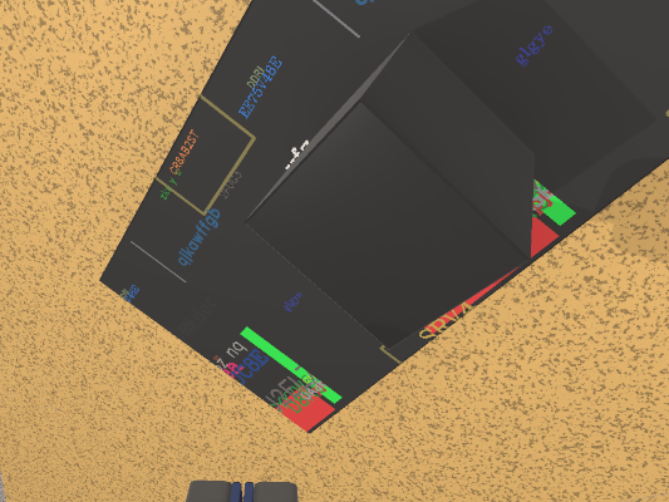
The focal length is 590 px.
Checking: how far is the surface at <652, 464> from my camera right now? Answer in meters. 0.208 meters.
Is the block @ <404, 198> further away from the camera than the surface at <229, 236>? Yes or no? No.
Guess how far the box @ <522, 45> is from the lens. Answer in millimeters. 121 millimeters.
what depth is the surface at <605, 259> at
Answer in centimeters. 17.2 centimeters.
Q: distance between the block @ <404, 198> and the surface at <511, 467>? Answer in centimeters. 17.0 centimeters.
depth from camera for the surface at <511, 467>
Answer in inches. 9.0 inches.
